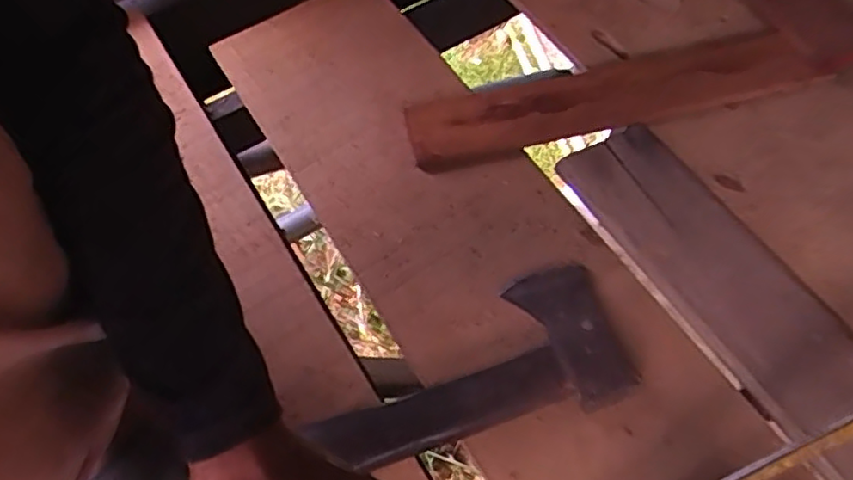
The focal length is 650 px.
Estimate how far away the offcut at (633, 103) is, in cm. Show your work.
Endpoints: (411, 147), (806, 62)
Real size ≈ 37.6 cm
Size in the image = √((806 - 411)² + (147 - 62)²) = 404 px
Distance from the camera = focal length × real size / size in the image = 650 × 37.6 / 404 = 60.5 cm
